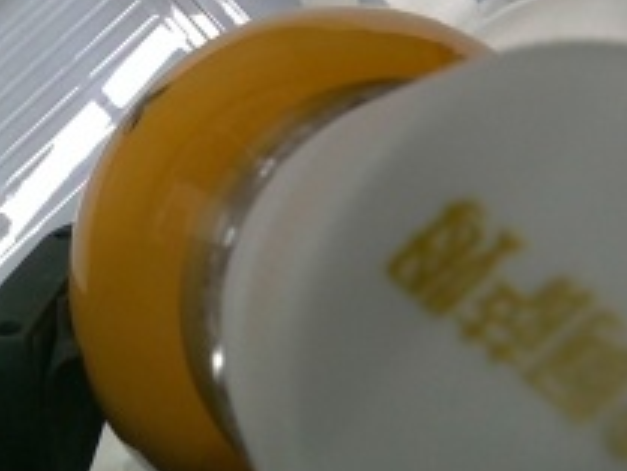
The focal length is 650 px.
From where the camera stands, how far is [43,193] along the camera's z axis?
0.918 feet

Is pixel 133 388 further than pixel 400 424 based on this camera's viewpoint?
Yes

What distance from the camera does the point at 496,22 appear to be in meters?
0.21

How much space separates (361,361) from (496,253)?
13mm

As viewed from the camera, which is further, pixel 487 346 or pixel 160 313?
pixel 160 313

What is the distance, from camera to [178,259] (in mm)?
83

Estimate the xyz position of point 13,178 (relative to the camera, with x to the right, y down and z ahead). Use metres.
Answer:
(-0.133, -0.025, 0.277)

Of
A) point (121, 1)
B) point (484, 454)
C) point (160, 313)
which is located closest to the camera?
point (484, 454)

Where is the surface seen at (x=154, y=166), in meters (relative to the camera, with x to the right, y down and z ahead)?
(-0.021, -0.009, 0.084)

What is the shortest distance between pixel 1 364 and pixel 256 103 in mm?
47

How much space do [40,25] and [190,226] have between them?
236mm

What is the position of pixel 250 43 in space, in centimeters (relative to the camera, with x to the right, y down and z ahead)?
(-0.9, -2.6, 8.8)

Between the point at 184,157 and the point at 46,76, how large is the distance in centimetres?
22.5

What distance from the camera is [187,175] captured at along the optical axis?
0.274ft

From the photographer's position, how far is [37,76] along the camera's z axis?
275 millimetres

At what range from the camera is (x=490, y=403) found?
0.05 m

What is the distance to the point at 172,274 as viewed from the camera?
8.3 cm

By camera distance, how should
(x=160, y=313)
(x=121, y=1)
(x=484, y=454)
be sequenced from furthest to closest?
(x=121, y=1) → (x=160, y=313) → (x=484, y=454)

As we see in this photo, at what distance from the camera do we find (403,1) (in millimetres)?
189

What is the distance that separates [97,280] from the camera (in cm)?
8.6

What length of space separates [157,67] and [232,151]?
0.724 ft

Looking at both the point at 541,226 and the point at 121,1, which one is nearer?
the point at 541,226

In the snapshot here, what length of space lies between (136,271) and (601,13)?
9.17 inches
